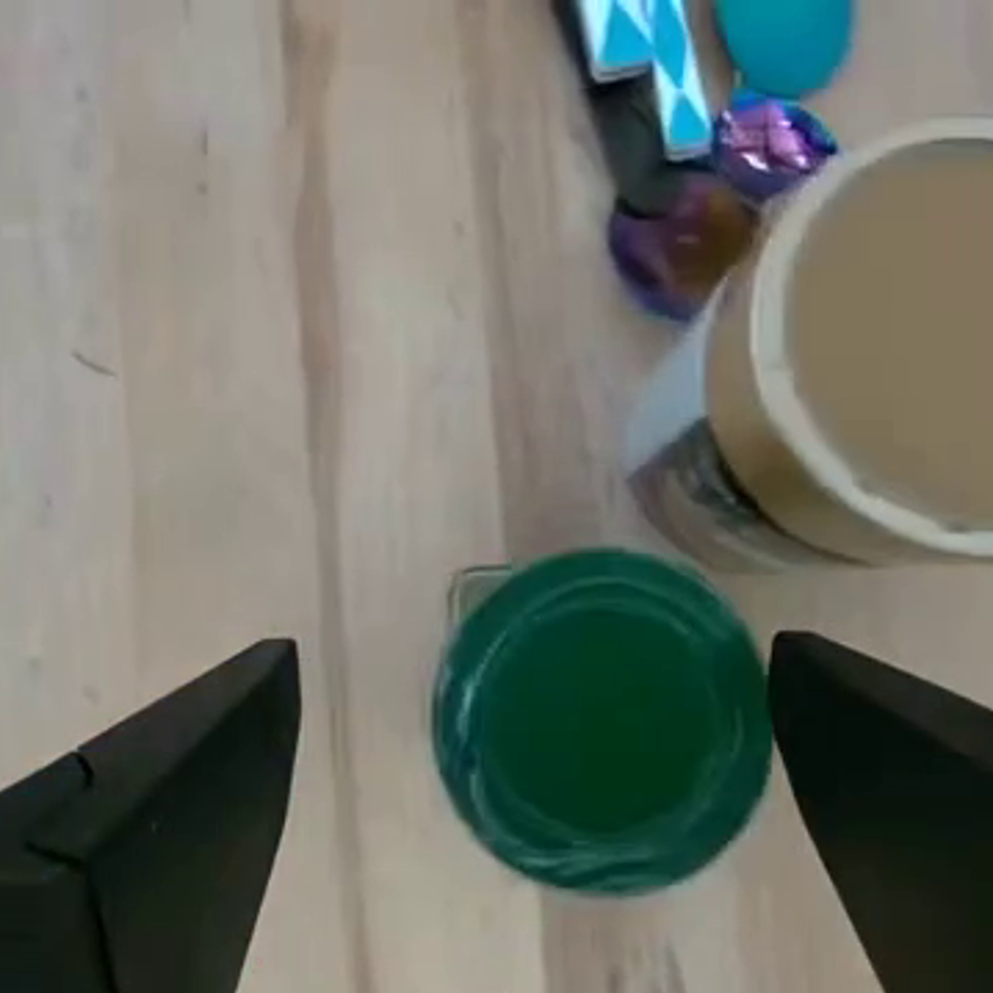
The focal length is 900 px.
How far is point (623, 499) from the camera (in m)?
0.226
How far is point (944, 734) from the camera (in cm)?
7.6
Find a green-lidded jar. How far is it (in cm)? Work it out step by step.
Location: (601, 723)
Edges: (602, 549), (602, 892)
Apparent span = 892 − 549 = 343 px
Actual span ≈ 4.3 cm
Distance = focal length × actual span / apparent span = 900 × 4.3 / 343 = 11.3 cm
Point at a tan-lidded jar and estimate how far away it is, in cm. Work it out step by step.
Location: (966, 330)
Edges: (910, 129), (920, 561)
Apparent span = √((920 − 910)² + (561 − 129)²) = 432 px
Actual span ≈ 5.6 cm
Distance = focal length × actual span / apparent span = 900 × 5.6 / 432 = 11.7 cm
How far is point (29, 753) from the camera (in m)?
0.225
